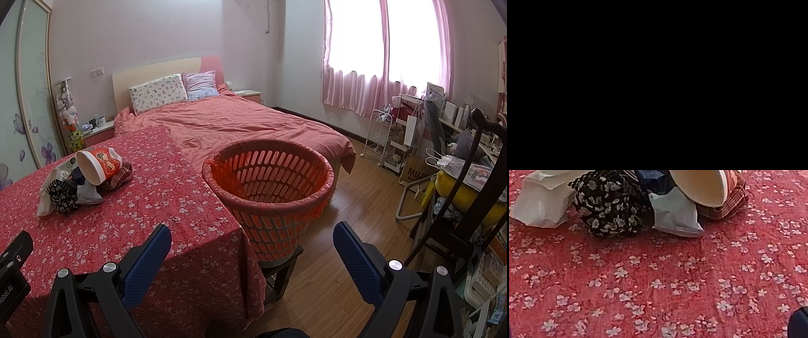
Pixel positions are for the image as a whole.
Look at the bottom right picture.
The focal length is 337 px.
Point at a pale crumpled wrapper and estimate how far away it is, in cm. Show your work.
Location: (677, 213)
Opposite edges: (654, 215), (696, 210)
Size in the image = sqrt((696 - 654)^2 + (215 - 210)^2) = 42 px
True size ≈ 4.3 cm
Distance = focal length * true size / size in the image = 337 * 4.3 / 42 = 34.5 cm
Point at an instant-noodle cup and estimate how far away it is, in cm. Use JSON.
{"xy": [699, 175], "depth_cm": 33.0}
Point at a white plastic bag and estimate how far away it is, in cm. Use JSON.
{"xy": [549, 188], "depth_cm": 34.4}
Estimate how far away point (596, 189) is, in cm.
32.7
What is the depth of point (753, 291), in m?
0.29
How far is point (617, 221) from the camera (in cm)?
32.4
